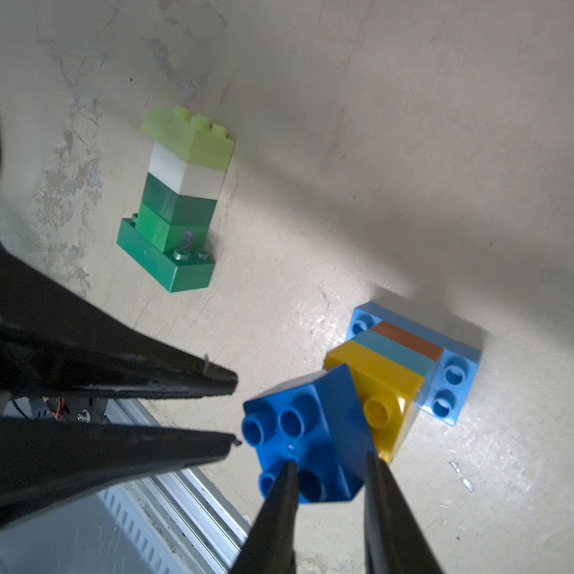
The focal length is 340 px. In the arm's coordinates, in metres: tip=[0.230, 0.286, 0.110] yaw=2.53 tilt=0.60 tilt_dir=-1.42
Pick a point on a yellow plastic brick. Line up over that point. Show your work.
Yellow plastic brick: pixel (379, 382)
Spot straight below the gripper: (335, 487)
Error right in the picture: about 0.006 m
Error up in the picture: about 0.023 m
Picture right, in the arm's axes = (cos(yaw), sin(yaw)) = (cos(2.53), sin(2.53)) = (-0.819, 0.574)
Picture up, in the arm's axes = (-sin(yaw), cos(yaw)) = (-0.574, -0.819)
Move = error right * picture right + error up * picture up = 0.006 * (-0.819, 0.574) + 0.023 * (-0.574, -0.819) = (-0.018, -0.015) m
New position = tip + move = (0.230, 0.286) + (-0.018, -0.015) = (0.212, 0.271) m
Distance to move = sqrt((-0.018)^2 + (-0.015)^2) = 0.023 m
Lined up before the move (within 0.02 m)? 0.023 >= 0.02, so no
